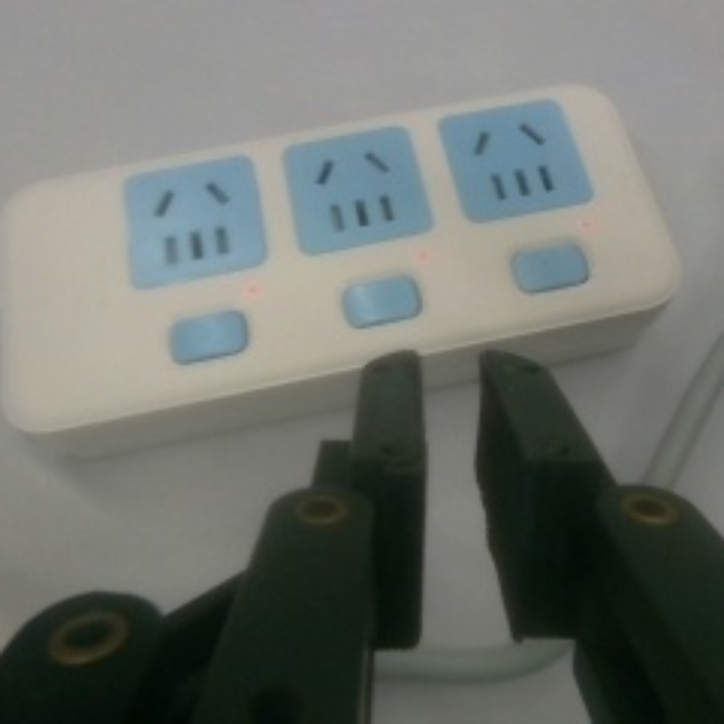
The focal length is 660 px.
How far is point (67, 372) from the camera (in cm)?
15.3
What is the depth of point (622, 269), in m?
0.161
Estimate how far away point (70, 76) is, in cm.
22.1
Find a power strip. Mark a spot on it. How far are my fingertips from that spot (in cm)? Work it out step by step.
Where the fingertips would meet: pixel (442, 400), depth ≈ 11.2 cm
Power strip: pixel (441, 233), depth ≈ 16.4 cm
Forward = object depth - fingertip depth = 16.4 - 11.2 = 5.2 cm
Right of the fingertips ≈ 0.4 cm
Down from the fingertips ≈ -3.9 cm
Straight-line distance = √(forward² + right² + down²) = √(5.2² + 0.4² + (-3.9)²) = 6.5 cm
